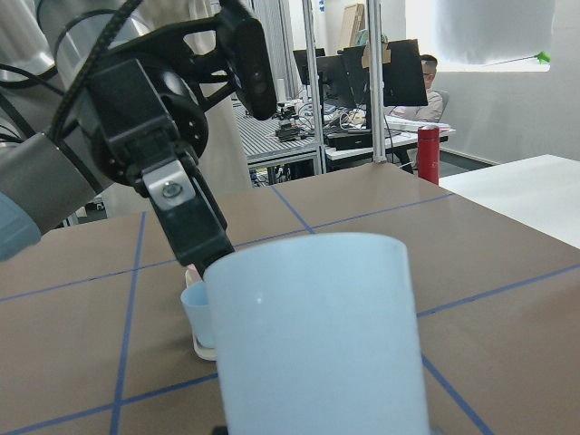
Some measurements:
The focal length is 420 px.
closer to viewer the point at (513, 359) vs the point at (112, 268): the point at (513, 359)
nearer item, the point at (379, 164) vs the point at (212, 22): the point at (212, 22)
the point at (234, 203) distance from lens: 1241 mm
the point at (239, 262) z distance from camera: 129 mm
